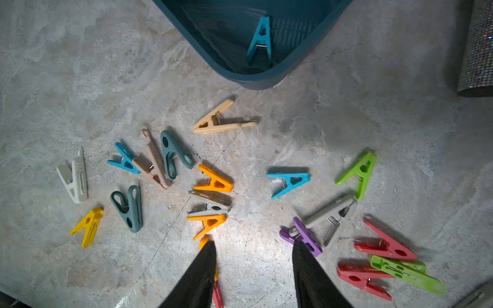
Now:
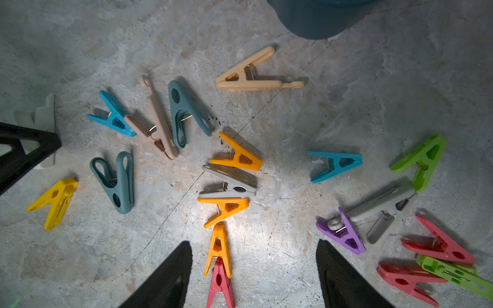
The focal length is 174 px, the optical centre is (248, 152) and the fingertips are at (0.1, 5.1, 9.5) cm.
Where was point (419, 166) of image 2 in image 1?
[358, 179]
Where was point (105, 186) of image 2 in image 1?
[121, 212]
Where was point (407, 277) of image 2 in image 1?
[359, 274]
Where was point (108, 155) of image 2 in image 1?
[123, 188]
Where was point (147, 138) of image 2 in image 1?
[148, 174]
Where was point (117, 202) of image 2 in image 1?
[129, 223]
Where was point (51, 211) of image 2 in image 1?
[85, 233]
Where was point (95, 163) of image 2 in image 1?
[114, 195]
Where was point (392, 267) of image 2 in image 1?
[347, 266]
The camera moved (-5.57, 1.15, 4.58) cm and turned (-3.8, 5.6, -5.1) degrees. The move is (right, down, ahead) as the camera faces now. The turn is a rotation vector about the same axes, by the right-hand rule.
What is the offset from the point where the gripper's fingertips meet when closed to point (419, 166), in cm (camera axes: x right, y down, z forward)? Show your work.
Same point in image 1: (358, 179)
Lens distortion: small
With the camera's turn undone = (358, 179) rotated by (3.8, -5.6, 5.1) degrees = (333, 174)
Disparity in x = 333 - 419 = -86 px
Pixels from centre = 333 - 248 = 85 px
Depth = (focal length · move right - pixels from centre · move ahead) / disparity = (174 · (-5.57) - 85 · 4.58) / (-86) = (-969.18 - 389.3) / (-86) = -1358.48 / (-86) = 15.8 cm
Right of the camera = (x - centre x) · depth / focal length = (419 - 248) · 15.8 / 174 = 15.5 cm
Down from the camera = (y - centre y) · depth / focal length = (166 - 152) · 15.8 / 174 = 1.3 cm
From the fingertips = (right, down, depth) - fingertips = (15.5, 1.3, 15.8) - (0.1, 5.1, 9.5) = (15.4, -3.8, 6.3) cm
Between the fingers? no
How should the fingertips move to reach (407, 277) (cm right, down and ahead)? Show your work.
Same point in image 1: (359, 274)
Lens distortion: small
With the camera's turn undone = (359, 274) rotated by (3.8, -5.6, 5.1) degrees = (323, 260)
Disparity in x = 323 - 407 = -84 px
Pixels from centre = 323 - 248 = 75 px
Depth = (focal length · move right - pixels from centre · move ahead) / disparity = (174 · (-5.57) - 75 · 4.58) / (-84) = (-969.18 - 343.5) / (-84) = -1312.68 / (-84) = 15.6 cm
Right of the camera ≈ 14.3 cm
Down from the camera ≈ 10.6 cm
From the fingertips = (right, down, depth) - fingertips = (14.3, 10.6, 15.6) - (0.1, 5.1, 9.5) = (14.2, 5.5, 6.1) cm
Between the fingers? no
